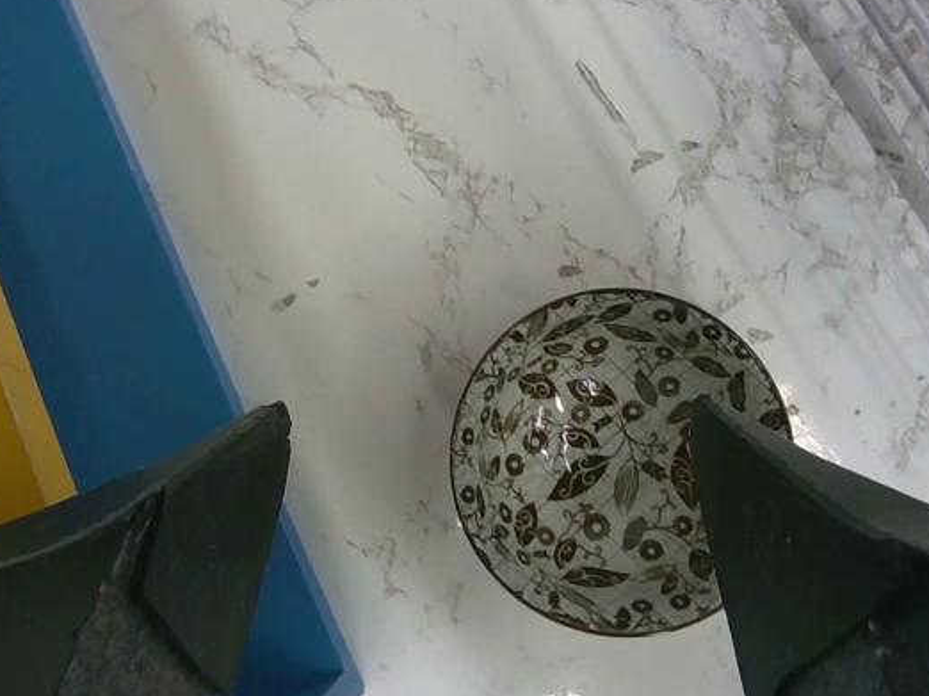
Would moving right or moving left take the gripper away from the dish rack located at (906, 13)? Left
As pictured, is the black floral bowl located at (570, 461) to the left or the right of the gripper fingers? Right
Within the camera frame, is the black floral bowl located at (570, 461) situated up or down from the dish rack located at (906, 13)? Down
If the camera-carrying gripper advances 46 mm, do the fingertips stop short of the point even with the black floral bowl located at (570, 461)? Yes
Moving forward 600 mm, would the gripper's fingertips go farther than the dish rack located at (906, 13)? Yes
